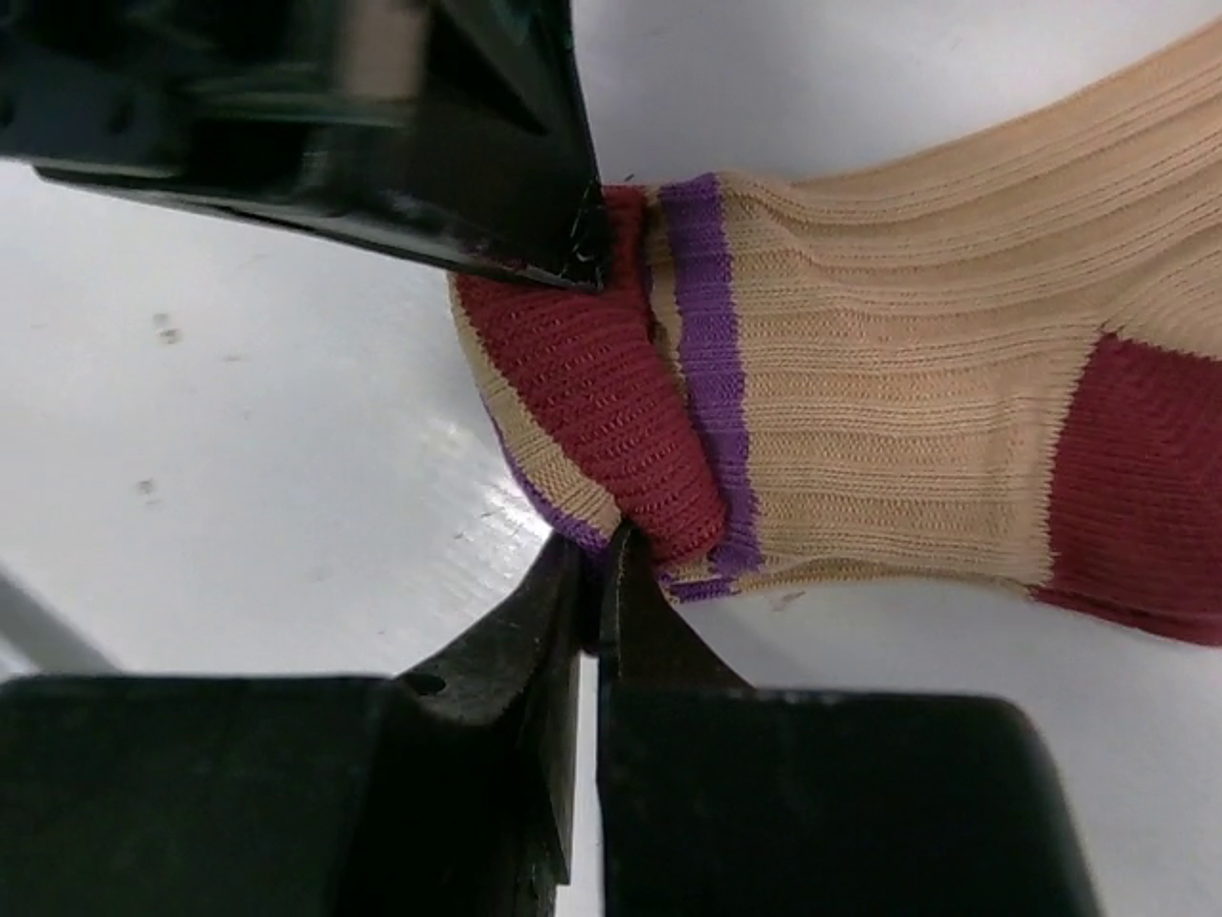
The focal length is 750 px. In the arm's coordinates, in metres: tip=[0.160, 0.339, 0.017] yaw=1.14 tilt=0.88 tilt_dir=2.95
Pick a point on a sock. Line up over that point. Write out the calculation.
Sock: pixel (940, 362)
Going straight down, the gripper lands at: (617, 540)
Gap right in the image ≈ 0.063 m
Gap up in the image ≈ 0.036 m
Image right, in the arm's axes = (cos(yaw), sin(yaw)) = (cos(1.14), sin(1.14)) = (0.418, 0.909)
Image up, in the arm's axes = (-sin(yaw), cos(yaw)) = (-0.909, 0.418)
Move = gap right × image right + gap up × image up = 0.063 × (0.418, 0.909) + 0.036 × (-0.909, 0.418) = (-0.006, 0.072) m
New position = tip + move = (0.160, 0.339) + (-0.006, 0.072) = (0.154, 0.411) m
Length of the move = √((-0.006)² + 0.072²) = 0.072 m
Lined up already (within 0.02 m)? 0.072 ≥ 0.02, so no
